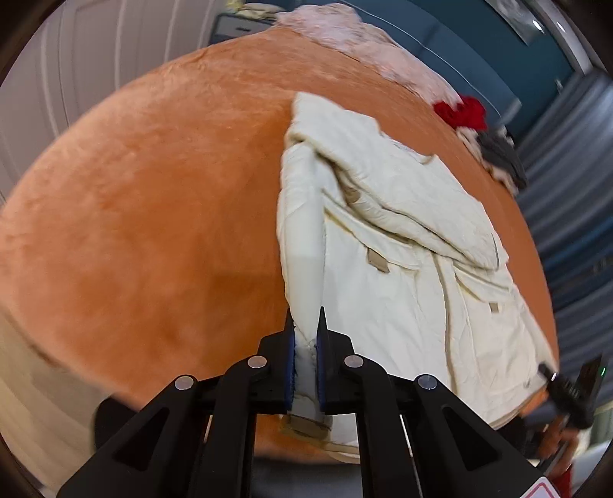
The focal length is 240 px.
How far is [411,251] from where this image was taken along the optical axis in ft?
0.898

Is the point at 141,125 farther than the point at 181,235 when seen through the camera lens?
Yes

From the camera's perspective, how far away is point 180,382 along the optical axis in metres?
0.062

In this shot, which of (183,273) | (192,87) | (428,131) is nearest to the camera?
(183,273)

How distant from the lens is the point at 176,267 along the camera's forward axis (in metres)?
0.184

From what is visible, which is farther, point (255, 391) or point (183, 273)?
point (183, 273)

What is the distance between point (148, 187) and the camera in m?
0.202

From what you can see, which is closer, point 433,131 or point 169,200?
point 169,200

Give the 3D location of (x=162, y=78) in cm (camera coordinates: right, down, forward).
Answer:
(-27.5, -34.2, 29.2)

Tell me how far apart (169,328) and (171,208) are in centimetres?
11.8

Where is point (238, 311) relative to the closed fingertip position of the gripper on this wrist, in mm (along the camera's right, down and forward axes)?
(-57, 11, 62)

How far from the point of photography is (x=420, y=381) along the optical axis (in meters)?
0.065

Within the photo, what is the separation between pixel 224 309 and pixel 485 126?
1.803 m

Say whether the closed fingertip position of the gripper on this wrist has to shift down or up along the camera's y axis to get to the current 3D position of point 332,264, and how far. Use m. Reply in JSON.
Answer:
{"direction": "up", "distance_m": 0.029}

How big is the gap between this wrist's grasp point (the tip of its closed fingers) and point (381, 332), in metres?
0.099

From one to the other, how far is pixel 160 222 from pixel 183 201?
0.113 feet

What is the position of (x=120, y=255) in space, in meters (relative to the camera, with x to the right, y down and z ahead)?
(-0.165, -0.002, 0.164)

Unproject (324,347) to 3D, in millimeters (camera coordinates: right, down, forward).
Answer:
(7, 34, 86)

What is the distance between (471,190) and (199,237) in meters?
0.765

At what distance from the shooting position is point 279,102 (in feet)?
1.234

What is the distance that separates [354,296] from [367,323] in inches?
1.03

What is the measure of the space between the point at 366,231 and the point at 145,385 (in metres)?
0.257

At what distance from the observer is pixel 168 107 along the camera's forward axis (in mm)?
263

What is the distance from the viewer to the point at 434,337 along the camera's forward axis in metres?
0.226

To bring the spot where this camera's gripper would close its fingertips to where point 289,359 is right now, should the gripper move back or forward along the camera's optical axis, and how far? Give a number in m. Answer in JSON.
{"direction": "back", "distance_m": 0.049}

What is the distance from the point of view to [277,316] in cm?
20.6

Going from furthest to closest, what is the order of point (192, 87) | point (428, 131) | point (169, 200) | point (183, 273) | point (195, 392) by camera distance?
point (428, 131)
point (192, 87)
point (169, 200)
point (183, 273)
point (195, 392)
